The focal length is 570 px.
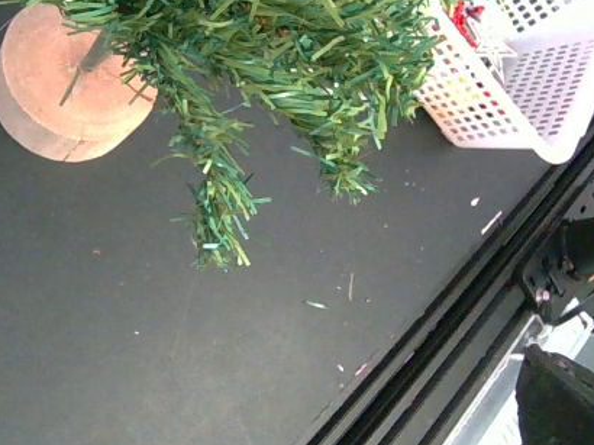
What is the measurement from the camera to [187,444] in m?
0.38

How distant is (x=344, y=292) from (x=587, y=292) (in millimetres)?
327

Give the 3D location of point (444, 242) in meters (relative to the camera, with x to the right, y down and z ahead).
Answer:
(0.138, 0.018, 0.552)

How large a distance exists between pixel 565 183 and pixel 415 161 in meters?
0.25

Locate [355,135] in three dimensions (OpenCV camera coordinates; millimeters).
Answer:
(23, -34, 224)

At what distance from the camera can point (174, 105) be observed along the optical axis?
231mm

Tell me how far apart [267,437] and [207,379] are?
0.06 metres

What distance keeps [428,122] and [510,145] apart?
0.272ft

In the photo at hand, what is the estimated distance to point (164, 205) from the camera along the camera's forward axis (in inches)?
15.45

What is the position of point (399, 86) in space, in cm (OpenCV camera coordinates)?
(3.3, -4.4, 18.5)

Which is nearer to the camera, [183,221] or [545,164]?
[183,221]

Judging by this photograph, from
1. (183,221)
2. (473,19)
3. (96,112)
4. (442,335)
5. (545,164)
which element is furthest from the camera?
(545,164)

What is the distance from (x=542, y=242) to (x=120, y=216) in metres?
0.46

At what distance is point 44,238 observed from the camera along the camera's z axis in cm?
34.2

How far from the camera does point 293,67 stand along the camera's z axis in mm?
197

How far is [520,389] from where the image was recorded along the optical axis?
3.89 inches

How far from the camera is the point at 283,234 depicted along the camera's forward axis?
44.6 centimetres

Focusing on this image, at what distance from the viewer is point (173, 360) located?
0.38 meters

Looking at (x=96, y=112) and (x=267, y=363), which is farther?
(x=267, y=363)

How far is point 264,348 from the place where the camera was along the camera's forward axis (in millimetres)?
421

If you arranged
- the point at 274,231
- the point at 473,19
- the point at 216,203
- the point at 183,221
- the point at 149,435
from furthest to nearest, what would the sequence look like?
the point at 473,19
the point at 274,231
the point at 183,221
the point at 149,435
the point at 216,203

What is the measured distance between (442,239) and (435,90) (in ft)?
0.46

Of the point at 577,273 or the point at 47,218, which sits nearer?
the point at 47,218
